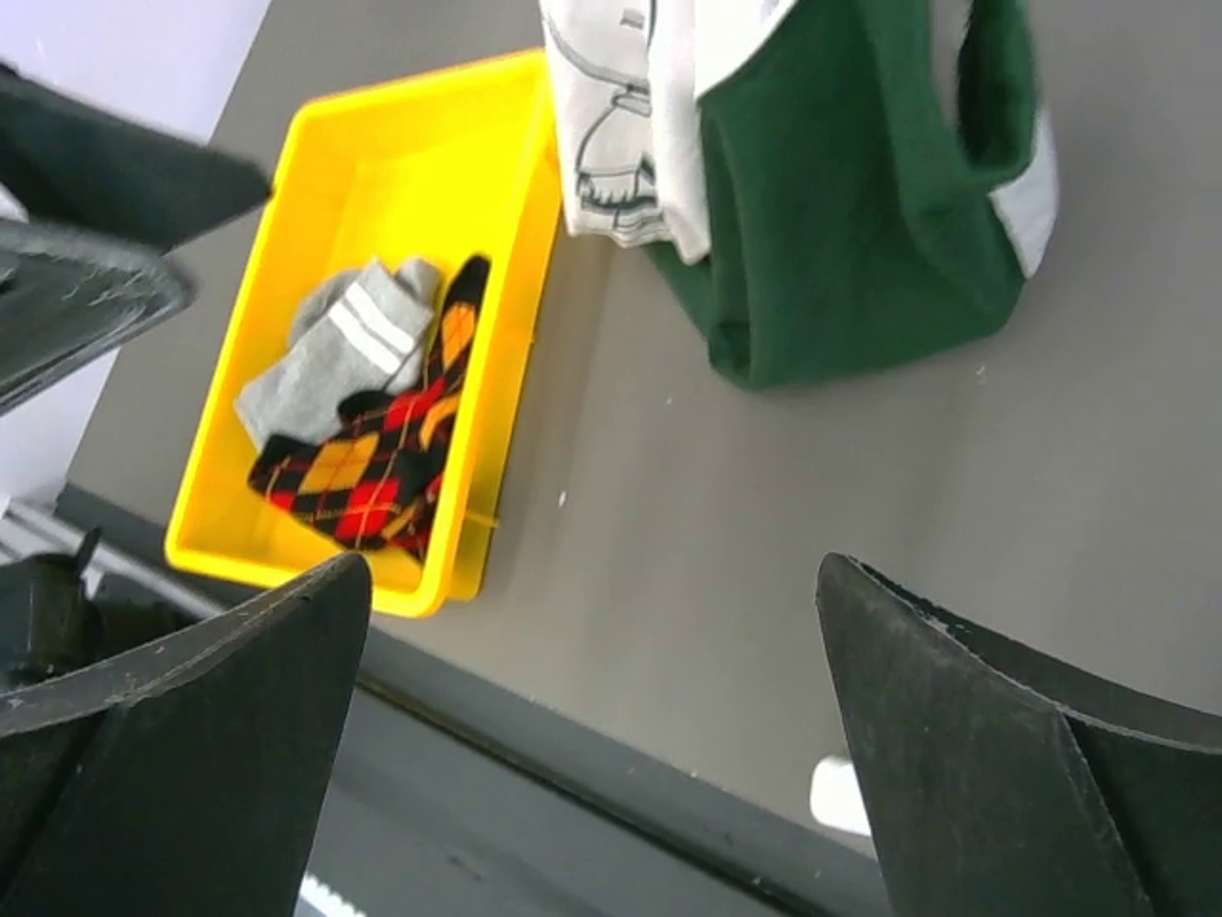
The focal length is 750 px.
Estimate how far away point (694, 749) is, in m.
0.391
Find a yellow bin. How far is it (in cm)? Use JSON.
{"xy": [384, 191], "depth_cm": 61.0}
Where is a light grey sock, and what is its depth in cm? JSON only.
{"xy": [338, 365], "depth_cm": 52.9}
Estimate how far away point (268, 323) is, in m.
0.571
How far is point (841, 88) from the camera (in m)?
0.216
